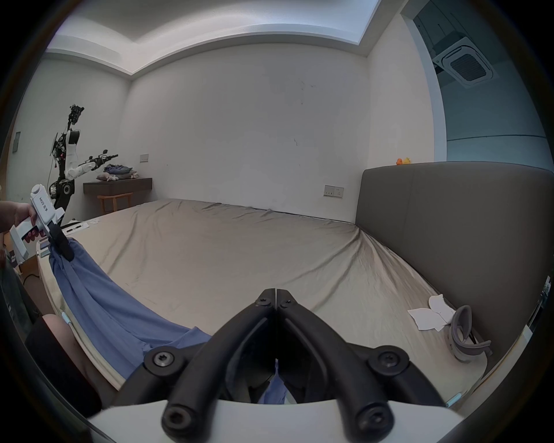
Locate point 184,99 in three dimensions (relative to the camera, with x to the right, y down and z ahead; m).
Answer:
(-1.011, -1.340, 1.283)

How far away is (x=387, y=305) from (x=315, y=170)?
1.23 meters

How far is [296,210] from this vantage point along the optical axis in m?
1.49

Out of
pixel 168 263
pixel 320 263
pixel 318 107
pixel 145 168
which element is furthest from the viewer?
pixel 145 168

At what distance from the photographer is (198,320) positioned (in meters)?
0.29

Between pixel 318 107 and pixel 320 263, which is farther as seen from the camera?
pixel 318 107

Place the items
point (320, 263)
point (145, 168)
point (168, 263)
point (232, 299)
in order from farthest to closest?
point (145, 168) → point (320, 263) → point (168, 263) → point (232, 299)

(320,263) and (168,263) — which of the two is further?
(320,263)

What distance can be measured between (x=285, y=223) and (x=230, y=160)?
81.6cm

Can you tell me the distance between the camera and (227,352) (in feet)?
0.16

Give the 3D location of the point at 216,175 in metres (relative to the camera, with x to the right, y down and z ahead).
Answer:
(-0.579, -0.445, 1.476)

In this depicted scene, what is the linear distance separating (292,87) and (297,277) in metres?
1.59

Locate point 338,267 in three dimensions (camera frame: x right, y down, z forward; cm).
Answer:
(23.9, 17.7, 59.8)

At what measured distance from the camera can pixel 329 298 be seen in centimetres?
41.8

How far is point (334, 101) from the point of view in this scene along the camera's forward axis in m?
1.19

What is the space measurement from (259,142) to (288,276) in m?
1.24

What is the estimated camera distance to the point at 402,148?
2.535ft

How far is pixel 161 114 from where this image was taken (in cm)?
133.7

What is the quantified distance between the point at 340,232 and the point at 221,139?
1.33 meters

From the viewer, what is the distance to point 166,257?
0.52 metres

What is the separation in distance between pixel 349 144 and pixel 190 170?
1.57m

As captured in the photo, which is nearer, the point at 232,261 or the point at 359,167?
the point at 232,261

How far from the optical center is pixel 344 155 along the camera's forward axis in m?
1.32
